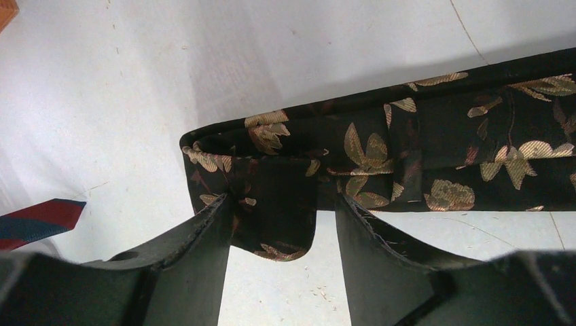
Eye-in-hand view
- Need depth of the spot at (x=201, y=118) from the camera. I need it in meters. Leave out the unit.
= 0.188
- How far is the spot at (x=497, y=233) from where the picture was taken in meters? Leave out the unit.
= 0.144
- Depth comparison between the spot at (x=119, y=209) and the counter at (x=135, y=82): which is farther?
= spot at (x=119, y=209)
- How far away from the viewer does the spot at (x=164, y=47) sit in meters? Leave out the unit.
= 0.184
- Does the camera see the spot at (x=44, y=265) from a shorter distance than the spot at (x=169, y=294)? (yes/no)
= Yes
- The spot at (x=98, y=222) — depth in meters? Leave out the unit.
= 0.256
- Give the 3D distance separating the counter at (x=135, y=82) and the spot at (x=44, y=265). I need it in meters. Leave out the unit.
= 0.193
